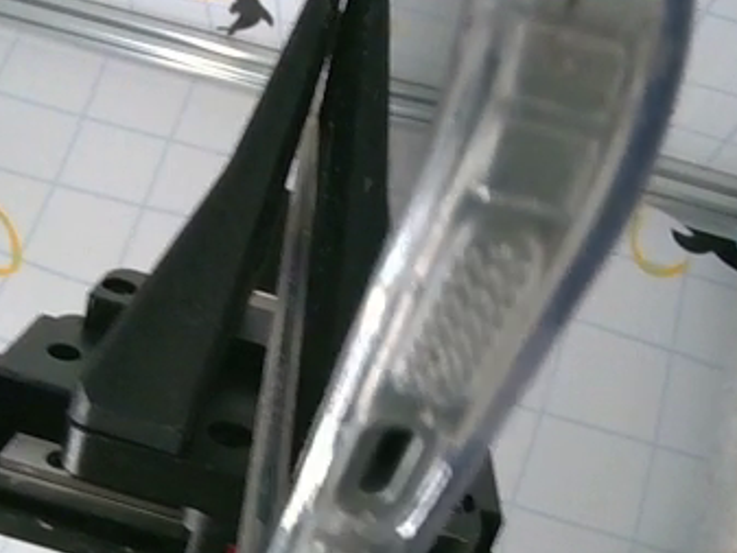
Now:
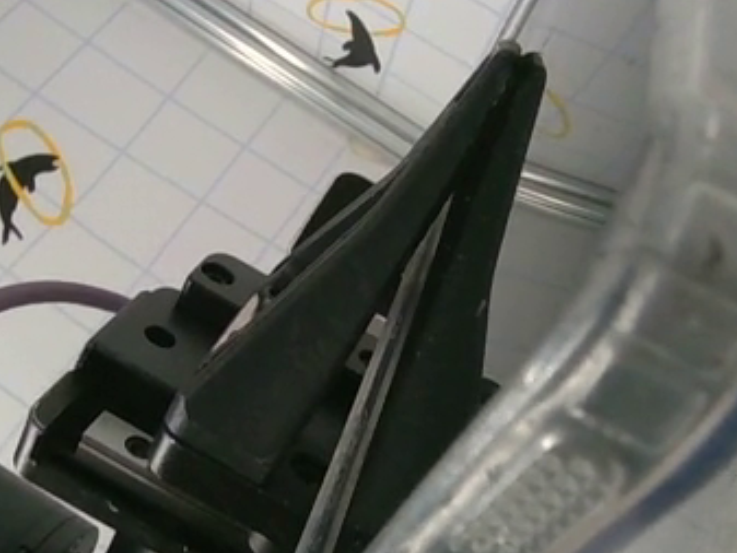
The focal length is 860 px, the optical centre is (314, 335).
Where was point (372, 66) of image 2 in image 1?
[265, 20]
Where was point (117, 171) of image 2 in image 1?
[54, 203]
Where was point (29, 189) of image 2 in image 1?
out of view
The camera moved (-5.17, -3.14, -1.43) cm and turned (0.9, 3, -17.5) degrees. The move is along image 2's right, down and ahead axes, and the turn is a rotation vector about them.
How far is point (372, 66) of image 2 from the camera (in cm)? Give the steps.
Match in image 1: (265, 20)
Lens distortion: small
With the camera's turn undone = (265, 20) rotated by (-0.9, -3, 17.5) degrees = (316, 28)
Shift in x = 316 - 372 = -56 px
Pixels from centre = 316 - 314 = 2 px
Depth = (focal length · move right - pixels from centre · move ahead) / shift = (860 · (-5.17) - 2 · (-1.43)) / (-56) = (-4446.2 - (-2.86)) / (-56) = -4443.34 / (-56) = 79.3 cm
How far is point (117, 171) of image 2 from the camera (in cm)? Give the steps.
Match in image 1: (54, 203)
Lens distortion: small
With the camera's turn undone = (54, 203) rotated by (-0.9, -3, 17.5) degrees = (56, 135)
Shift in x = 56 - 117 = -61 px
Pixels from centre = 56 - 314 = -258 px
Depth = (focal length · move right - pixels from centre · move ahead) / shift = (860 · (-5.17) - (-258) · (-1.43)) / (-61) = (-4446.2 - 368.94) / (-61) = -4815.14 / (-61) = 78.9 cm
